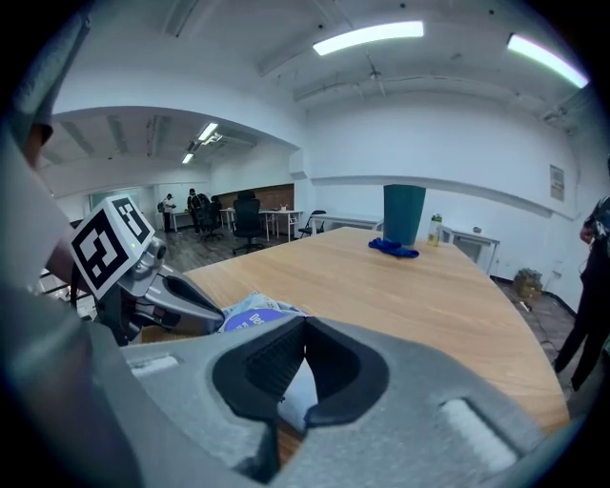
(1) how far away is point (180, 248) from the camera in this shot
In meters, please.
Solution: ~2.675 m
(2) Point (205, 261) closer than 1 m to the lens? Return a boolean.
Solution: false
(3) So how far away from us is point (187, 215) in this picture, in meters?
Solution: ~4.614 m
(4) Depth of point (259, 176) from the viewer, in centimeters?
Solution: ~375.0 cm
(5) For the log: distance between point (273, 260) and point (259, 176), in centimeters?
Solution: ~408.1 cm
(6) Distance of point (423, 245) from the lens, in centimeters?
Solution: ~65.1 cm
